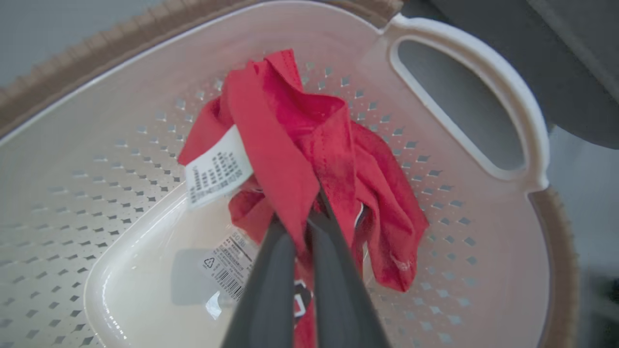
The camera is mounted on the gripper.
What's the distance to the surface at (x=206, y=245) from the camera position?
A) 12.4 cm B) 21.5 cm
B

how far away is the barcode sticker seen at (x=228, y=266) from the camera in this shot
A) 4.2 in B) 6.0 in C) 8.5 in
C

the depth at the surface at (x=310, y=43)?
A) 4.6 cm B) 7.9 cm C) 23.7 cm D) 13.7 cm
D

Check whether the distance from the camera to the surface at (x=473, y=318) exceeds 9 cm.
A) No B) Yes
B

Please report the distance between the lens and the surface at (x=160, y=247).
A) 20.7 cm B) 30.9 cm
A

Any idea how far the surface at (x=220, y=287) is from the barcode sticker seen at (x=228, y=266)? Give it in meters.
0.019 m.

